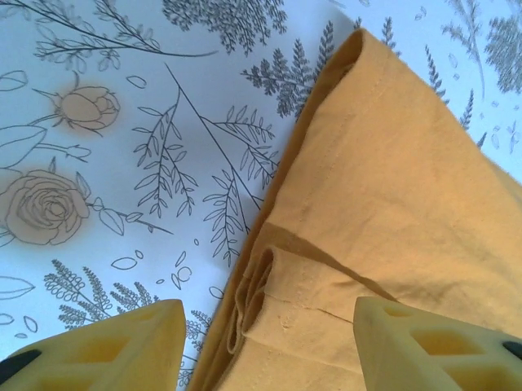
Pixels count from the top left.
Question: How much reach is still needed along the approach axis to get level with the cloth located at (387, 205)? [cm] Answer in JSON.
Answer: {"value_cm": 6.3}

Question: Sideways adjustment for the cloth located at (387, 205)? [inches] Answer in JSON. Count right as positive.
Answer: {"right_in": 2.2}

